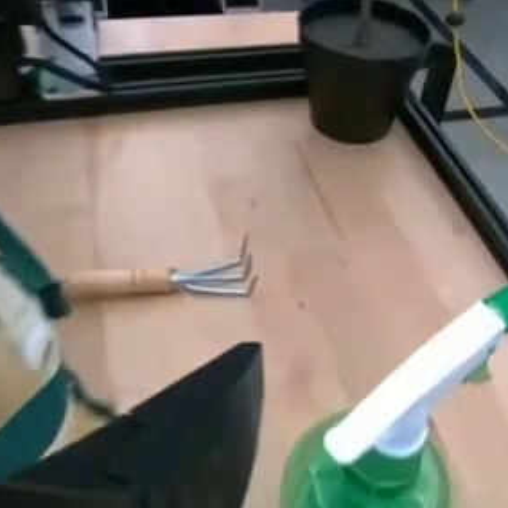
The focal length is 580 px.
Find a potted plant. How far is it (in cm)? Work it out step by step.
Position in the image: (363, 36)
Edge pixels: (301, 11), (415, 69)
Apparent size = √((415 - 301)² + (69 - 11)²) = 128 px
Real size ≈ 11.8 cm
Distance = focal length · real size / apparent size = 580 · 11.8 / 128 = 53.5 cm
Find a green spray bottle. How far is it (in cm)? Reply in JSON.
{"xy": [367, 476], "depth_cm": 23.6}
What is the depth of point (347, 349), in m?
0.395
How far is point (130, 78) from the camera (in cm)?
55.6
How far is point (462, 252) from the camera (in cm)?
47.0
